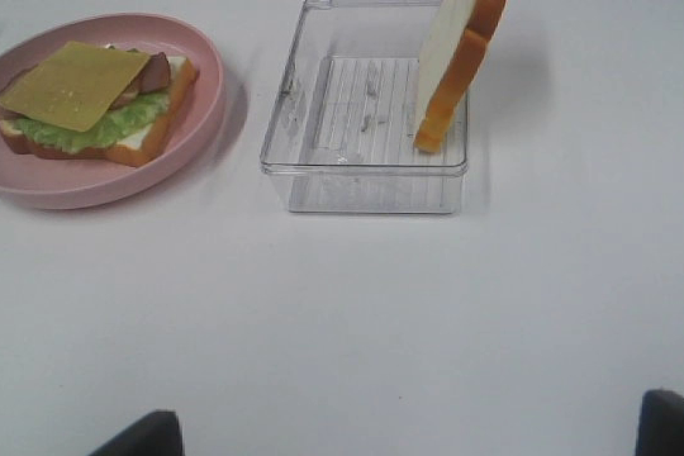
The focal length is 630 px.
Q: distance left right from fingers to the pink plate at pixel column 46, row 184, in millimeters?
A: 244 mm to the left
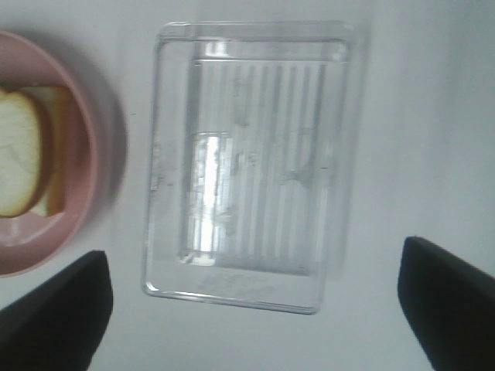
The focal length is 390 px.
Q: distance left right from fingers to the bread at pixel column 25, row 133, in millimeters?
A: 170 mm to the left
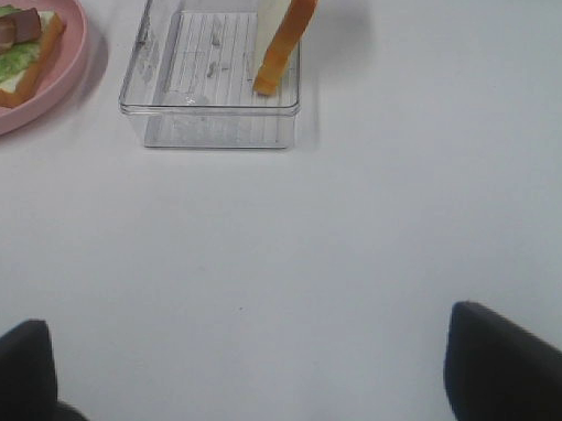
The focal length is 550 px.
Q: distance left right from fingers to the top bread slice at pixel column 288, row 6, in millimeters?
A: 40 mm to the right
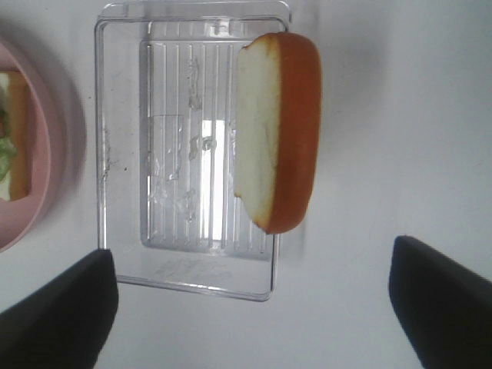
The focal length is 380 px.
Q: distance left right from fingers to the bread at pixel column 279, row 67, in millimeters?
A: 16 mm to the right
